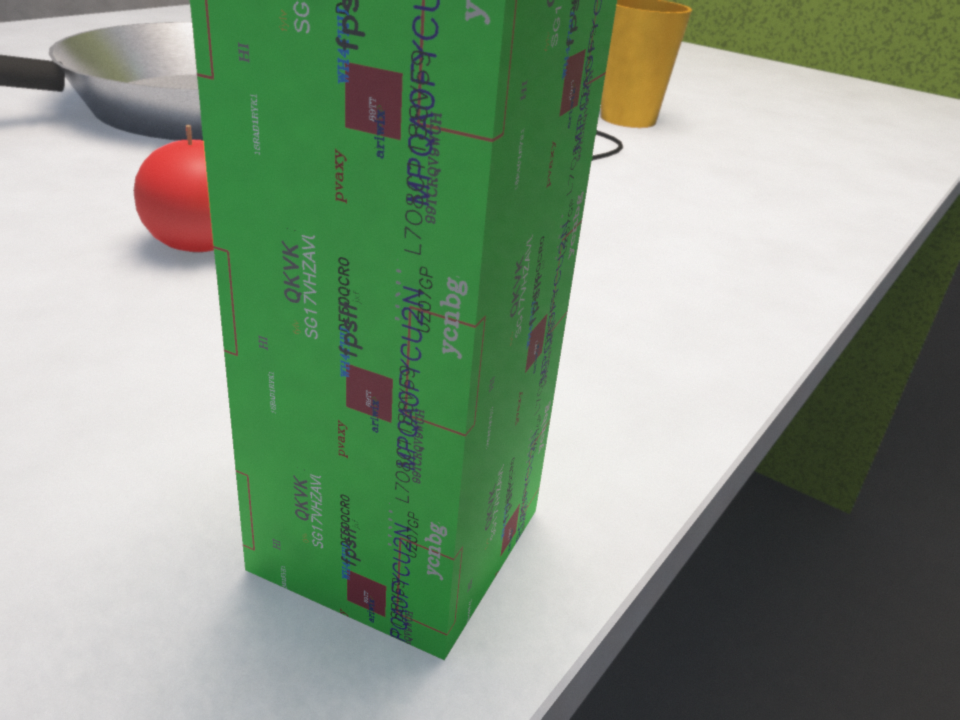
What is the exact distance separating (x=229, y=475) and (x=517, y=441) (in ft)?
0.402

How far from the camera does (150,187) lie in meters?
0.428

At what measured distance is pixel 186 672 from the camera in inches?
9.31

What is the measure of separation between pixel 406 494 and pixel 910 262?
104.4 centimetres

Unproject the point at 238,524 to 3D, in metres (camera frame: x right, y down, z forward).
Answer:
(-0.085, 0.058, 0.288)

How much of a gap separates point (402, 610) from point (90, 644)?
0.092 metres

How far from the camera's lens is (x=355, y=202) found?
18.3 cm

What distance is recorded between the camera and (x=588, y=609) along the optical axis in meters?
0.269

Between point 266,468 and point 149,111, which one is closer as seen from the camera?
point 266,468

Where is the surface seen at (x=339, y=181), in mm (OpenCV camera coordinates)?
(-31, -40, 182)

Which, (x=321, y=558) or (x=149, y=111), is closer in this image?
(x=321, y=558)

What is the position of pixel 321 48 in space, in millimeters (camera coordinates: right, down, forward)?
(-33, -64, 169)

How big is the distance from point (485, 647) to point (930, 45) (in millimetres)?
999

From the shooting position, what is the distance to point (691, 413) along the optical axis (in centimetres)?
36.9

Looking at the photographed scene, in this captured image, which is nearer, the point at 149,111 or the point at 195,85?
the point at 149,111

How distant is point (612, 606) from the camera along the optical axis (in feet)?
0.888

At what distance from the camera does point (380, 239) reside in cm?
18.5

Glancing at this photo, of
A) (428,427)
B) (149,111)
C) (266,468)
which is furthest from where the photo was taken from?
(149,111)

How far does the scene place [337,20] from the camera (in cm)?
16.5

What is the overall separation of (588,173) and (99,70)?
2.026ft

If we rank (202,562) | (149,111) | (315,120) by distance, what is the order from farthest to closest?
(149,111) > (202,562) > (315,120)

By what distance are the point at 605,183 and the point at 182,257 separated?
0.316m

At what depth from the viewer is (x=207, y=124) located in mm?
191
